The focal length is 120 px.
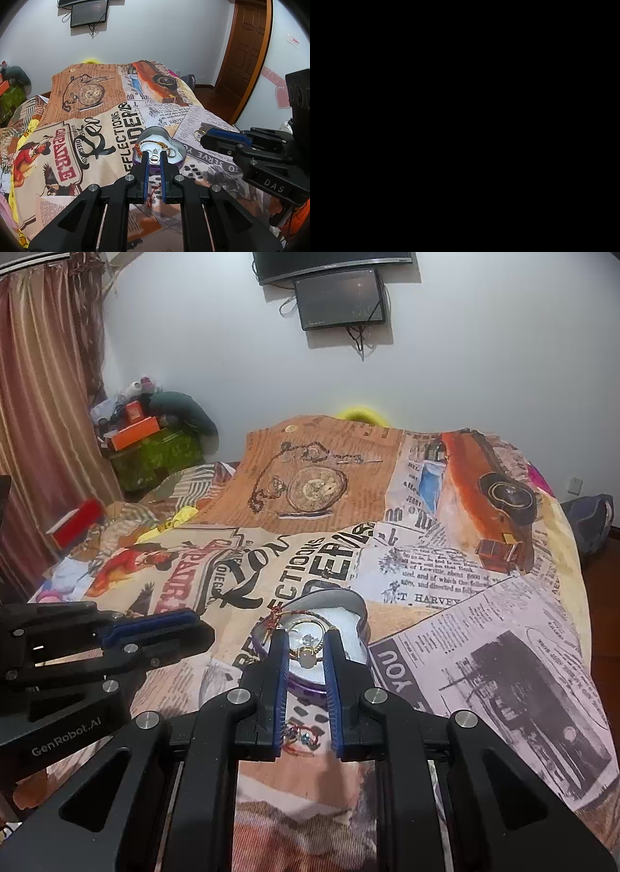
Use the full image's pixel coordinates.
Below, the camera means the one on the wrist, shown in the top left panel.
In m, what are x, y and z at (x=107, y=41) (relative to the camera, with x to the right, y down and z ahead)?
(-0.529, -0.925, 0.999)

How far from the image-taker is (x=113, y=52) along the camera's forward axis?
3.683ft

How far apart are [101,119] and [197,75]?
192.0 cm

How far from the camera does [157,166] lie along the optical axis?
183 mm

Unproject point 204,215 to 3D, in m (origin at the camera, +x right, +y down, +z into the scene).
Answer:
(0.026, 0.047, 0.045)

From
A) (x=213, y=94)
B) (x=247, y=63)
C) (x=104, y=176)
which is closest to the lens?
(x=104, y=176)

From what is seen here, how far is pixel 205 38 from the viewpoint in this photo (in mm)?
1336

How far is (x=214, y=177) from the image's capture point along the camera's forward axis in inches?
7.89

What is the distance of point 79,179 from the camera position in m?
0.179

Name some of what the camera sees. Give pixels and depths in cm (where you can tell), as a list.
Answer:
- red-and-gold braided bracelet (153, 144)
- heart-shaped purple tin (175, 142): 23.3 cm
- wooden door (246, 48)
- bedspread (97, 136): 26.3 cm
- gold ring (199, 134)

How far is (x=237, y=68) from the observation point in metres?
1.407

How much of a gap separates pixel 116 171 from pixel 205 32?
1986mm

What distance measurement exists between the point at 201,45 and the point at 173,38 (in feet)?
1.632

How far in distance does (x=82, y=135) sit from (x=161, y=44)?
1474 mm

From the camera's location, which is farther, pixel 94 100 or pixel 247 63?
pixel 247 63

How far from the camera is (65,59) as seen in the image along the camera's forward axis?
35.24 inches

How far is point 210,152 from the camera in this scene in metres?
0.250

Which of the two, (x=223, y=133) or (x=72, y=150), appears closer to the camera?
(x=223, y=133)
